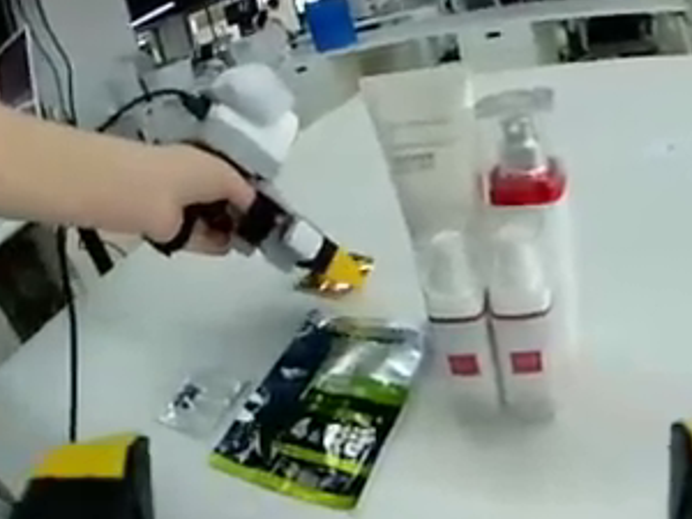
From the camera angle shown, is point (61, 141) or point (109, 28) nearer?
point (61, 141)

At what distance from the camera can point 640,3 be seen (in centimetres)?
196.7

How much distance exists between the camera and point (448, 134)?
22.8cm

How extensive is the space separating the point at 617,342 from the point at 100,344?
1.578 ft

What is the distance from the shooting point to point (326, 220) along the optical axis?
57.0cm

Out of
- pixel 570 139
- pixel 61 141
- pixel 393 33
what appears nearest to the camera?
pixel 61 141

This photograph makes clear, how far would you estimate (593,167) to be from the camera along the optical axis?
48.3cm

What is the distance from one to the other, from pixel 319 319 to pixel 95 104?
427.4 centimetres

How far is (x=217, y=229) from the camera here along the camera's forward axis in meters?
0.35

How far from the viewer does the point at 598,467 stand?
0.670 feet

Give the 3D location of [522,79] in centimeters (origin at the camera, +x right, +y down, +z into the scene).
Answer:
(37.1, -38.4, 93.3)

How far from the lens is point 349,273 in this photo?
419 millimetres

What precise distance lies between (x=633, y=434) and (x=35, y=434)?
1.531 ft

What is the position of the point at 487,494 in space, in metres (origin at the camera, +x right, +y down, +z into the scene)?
(0.067, 0.120, 0.216)

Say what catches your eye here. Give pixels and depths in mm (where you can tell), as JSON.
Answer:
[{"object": "red collar", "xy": [520, 194], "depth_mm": 216}, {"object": "small clear packet", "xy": [206, 404]}, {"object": "tall white tube", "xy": [427, 160], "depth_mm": 239}, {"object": "dark green sachet", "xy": [319, 409], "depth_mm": 304}]

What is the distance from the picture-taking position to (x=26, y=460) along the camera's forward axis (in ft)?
1.09

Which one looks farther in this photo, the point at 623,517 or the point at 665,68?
the point at 665,68

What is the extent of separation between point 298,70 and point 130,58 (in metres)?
1.93
